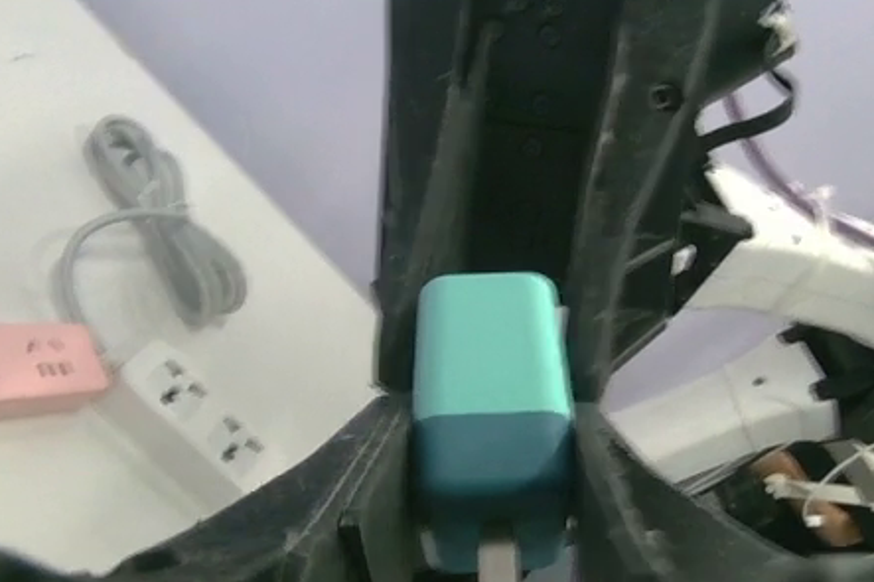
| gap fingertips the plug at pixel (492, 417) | 2.5 centimeters |
